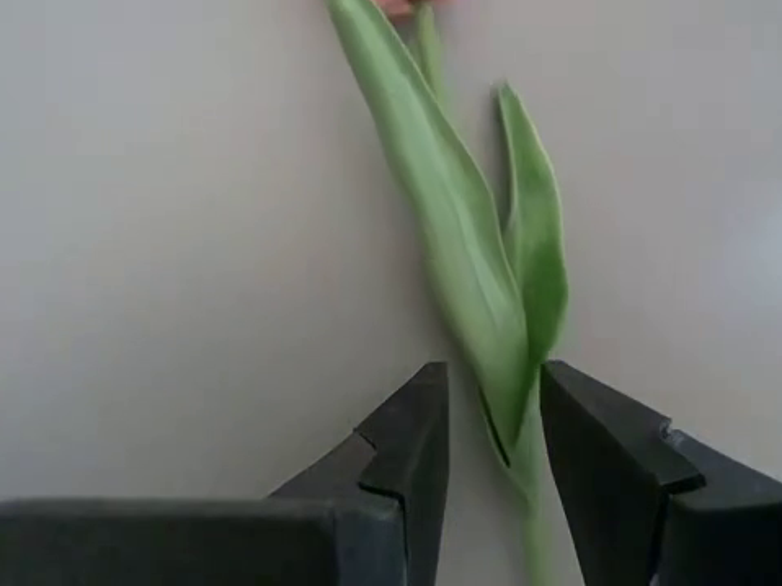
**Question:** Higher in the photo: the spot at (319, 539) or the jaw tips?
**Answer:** The jaw tips.

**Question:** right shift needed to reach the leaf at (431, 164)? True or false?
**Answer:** False.

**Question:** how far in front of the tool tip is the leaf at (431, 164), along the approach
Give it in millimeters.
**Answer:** 12 mm.

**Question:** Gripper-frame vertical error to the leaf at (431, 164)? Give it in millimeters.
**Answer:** Up 44 mm.

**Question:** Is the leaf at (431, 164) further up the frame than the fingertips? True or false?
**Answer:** True.

